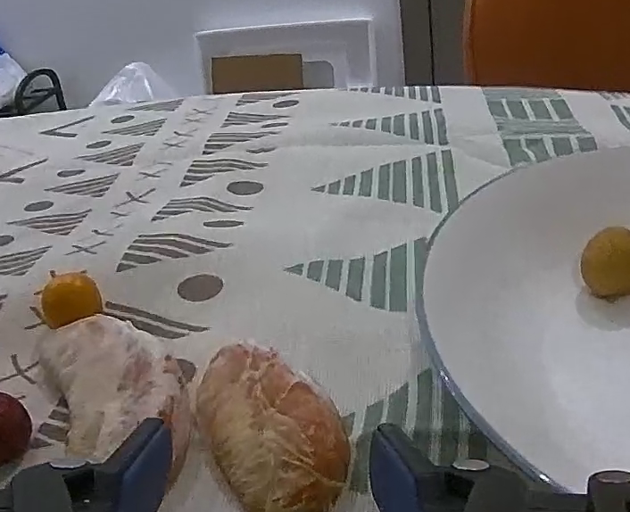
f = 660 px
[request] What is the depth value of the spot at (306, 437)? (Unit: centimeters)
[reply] 17.8cm
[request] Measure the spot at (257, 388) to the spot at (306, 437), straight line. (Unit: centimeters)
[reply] 2.6cm
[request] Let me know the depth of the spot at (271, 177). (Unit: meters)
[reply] 0.353m
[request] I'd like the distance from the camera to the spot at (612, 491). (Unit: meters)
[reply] 0.082m
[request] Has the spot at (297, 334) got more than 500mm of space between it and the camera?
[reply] No
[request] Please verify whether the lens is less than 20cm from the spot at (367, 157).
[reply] No
